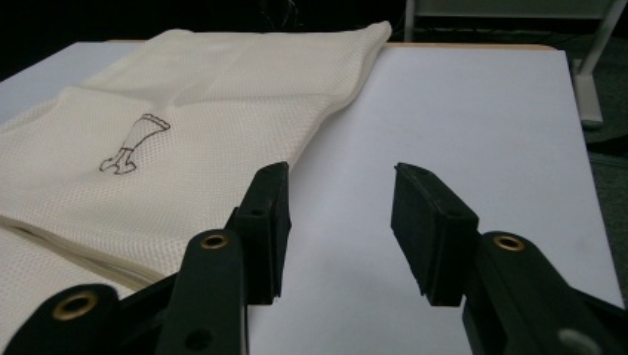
**From where this photo was taken, how far away is point (x=350, y=213), in inches? No need to be exact.**
About 9 inches.

**Tell me the distance from the viewpoint to point (x=302, y=332). (Unit: inches) No need to be exact.**
Estimated at 7 inches.

**closer to camera: point (x=139, y=145) or point (x=378, y=154)?**
Point (x=378, y=154), I think.

